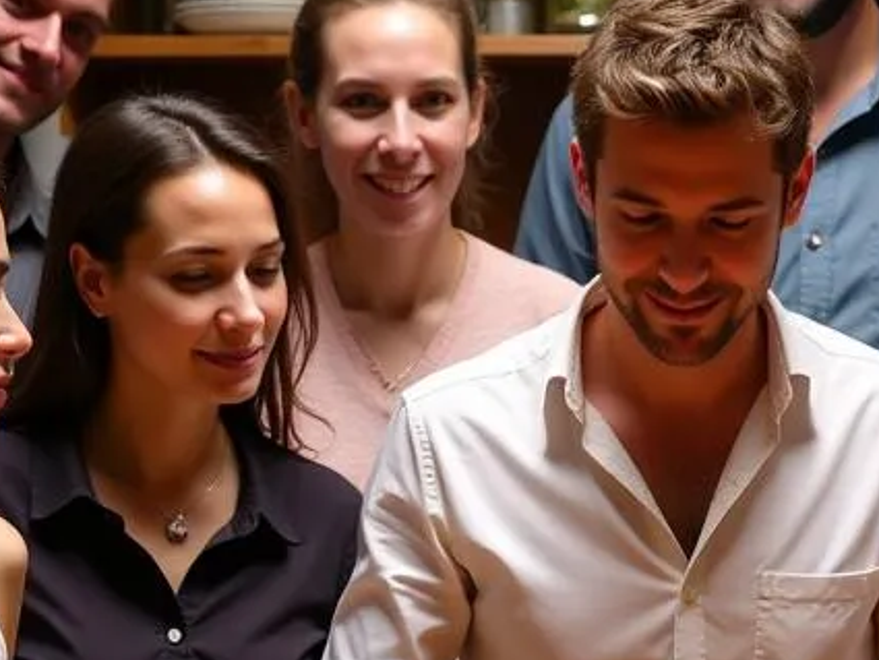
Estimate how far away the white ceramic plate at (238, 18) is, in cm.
421.9
